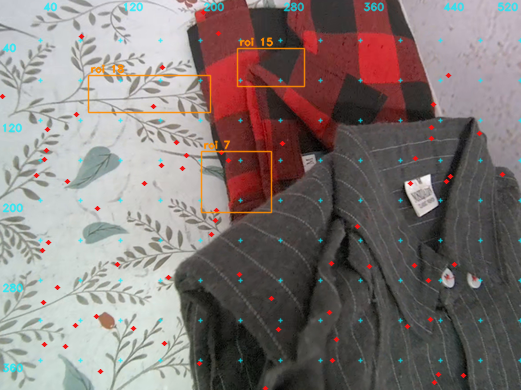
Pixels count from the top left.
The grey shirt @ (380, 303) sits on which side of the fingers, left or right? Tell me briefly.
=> Looks like right.
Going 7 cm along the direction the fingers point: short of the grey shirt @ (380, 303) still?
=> no
